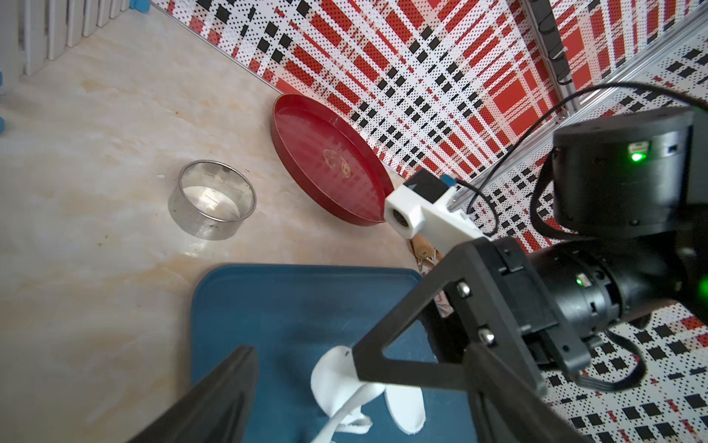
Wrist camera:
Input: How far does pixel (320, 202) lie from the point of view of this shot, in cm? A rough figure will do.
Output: Around 39 cm.
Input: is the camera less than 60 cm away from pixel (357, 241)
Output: Yes.
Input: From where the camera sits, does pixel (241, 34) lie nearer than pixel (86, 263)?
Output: No.
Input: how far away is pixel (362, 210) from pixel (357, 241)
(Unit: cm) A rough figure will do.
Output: Around 8 cm.
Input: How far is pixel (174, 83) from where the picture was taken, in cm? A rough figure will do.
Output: Around 32 cm.
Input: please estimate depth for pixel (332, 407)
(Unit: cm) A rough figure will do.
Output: Around 17 cm.
